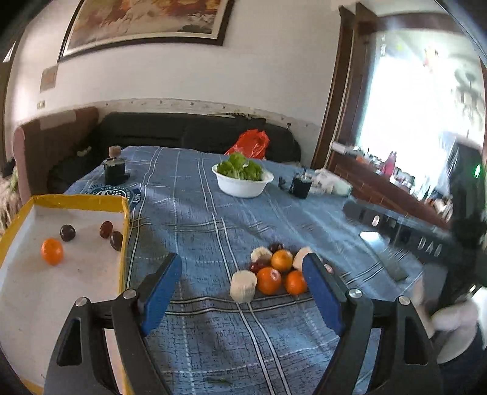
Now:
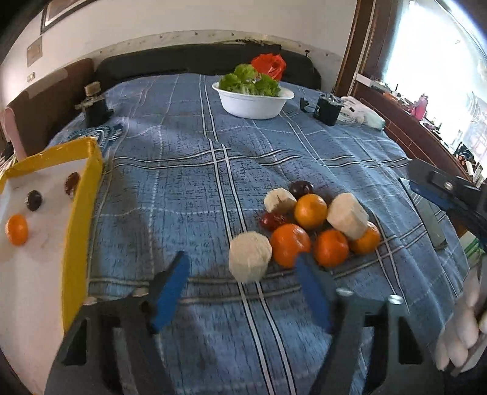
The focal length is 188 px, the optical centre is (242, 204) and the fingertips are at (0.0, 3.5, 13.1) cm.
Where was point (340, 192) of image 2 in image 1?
[304, 248]
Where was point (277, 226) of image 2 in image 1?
[260, 269]
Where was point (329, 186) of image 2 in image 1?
[296, 245]
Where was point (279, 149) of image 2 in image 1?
[261, 221]
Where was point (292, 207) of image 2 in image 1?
[269, 259]
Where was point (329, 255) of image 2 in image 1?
[294, 286]
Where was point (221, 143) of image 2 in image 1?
[220, 216]
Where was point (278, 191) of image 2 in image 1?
[260, 249]
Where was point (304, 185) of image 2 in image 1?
[277, 245]
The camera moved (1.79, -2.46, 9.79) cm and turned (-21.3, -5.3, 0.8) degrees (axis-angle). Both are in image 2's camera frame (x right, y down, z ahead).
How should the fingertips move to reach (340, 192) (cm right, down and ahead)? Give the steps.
Match in image 1: (304, 248)
Lens distortion: too large to triangulate
Depth ≈ 20.3 cm
Right of the camera ≈ 11.7 cm
Down from the camera ≈ -1.5 cm
Offset = (right, down, depth) - fingertips = (11.7, -1.5, 20.3) - (0.0, 3.5, 13.1) = (11.7, -5.0, 7.2) cm
Would the fingertips close on that exact spot? no
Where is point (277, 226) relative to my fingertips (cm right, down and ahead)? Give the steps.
Match in image 1: (260, 269)
Lens distortion: too large to triangulate
Depth ≈ 16.0 cm
Right of the camera = (x - centre x) * depth / focal length = (277 - 242) * 16.0 / 188 = 3.0 cm
Down from the camera = (y - centre y) * depth / focal length = (226 - 204) * 16.0 / 188 = 1.9 cm
Offset = (right, down, depth) - fingertips = (3.0, 1.9, 16.0) - (0.0, 3.5, 13.1) = (3.0, -1.6, 2.9) cm
Would the fingertips close on that exact spot? no
